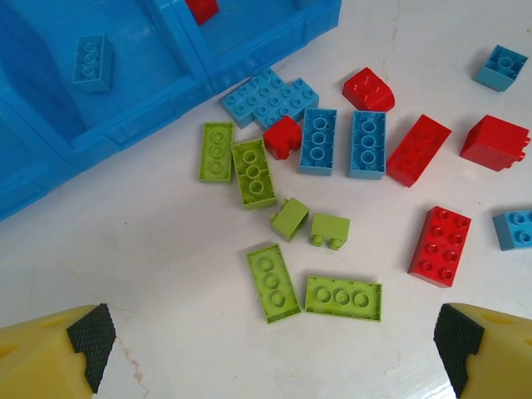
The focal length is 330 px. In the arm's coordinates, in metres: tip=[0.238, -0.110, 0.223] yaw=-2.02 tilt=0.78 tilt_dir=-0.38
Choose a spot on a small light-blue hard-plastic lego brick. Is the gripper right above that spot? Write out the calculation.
Small light-blue hard-plastic lego brick: at (368, 135)
Where the gripper would land: (288, 314)
Offset right in the image ≈ 0.082 m
Offset up in the image ≈ 0.162 m
Image right, in the arm's axes = (cos(yaw), sin(yaw)) = (cos(-2.02), sin(-2.02)) = (-0.434, -0.901)
Image up, in the arm's axes = (-sin(yaw), cos(yaw)) = (0.901, -0.434)
Move = offset right * image right + offset up * image up = 0.082 * (-0.434, -0.901) + 0.162 * (0.901, -0.434) = (0.110, -0.144) m
New position = tip + move = (0.238, -0.110) + (0.110, -0.144) = (0.348, -0.254) m
Distance to move = sqrt(0.110^2 + (-0.144)^2) = 0.181 m
Lined up (within 0.02 m)? 0.181 >= 0.02, so no
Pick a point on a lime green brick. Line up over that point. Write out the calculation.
Lime green brick: at (279, 301)
Where the gripper would land: (288, 314)
Offset right in the image ≈ -0.008 m
Offset up in the image ≈ 0.010 m
Image right, in the arm's axes = (cos(yaw), sin(yaw)) = (cos(-2.02), sin(-2.02)) = (-0.434, -0.901)
Image up, in the arm's axes = (-sin(yaw), cos(yaw)) = (0.901, -0.434)
Move = offset right * image right + offset up * image up = -0.008 * (-0.434, -0.901) + 0.010 * (0.901, -0.434) = (0.012, 0.003) m
New position = tip + move = (0.238, -0.110) + (0.012, 0.003) = (0.250, -0.107) m
Distance to move = sqrt(0.012^2 + 0.003^2) = 0.012 m
Lined up before the move (within 0.02 m)? 0.012 < 0.02, so yes
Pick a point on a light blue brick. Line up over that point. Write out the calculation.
Light blue brick: at (317, 161)
Where the gripper would land: (288, 314)
Offset right in the image ≈ 0.032 m
Offset up in the image ≈ 0.137 m
Image right, in the arm's axes = (cos(yaw), sin(yaw)) = (cos(-2.02), sin(-2.02)) = (-0.434, -0.901)
Image up, in the arm's axes = (-sin(yaw), cos(yaw)) = (0.901, -0.434)
Move = offset right * image right + offset up * image up = 0.032 * (-0.434, -0.901) + 0.137 * (0.901, -0.434) = (0.110, -0.088) m
New position = tip + move = (0.238, -0.110) + (0.110, -0.088) = (0.348, -0.198) m
Distance to move = sqrt(0.110^2 + (-0.088)^2) = 0.141 m
Lined up before the move (within 0.02 m)? 0.141 >= 0.02, so no
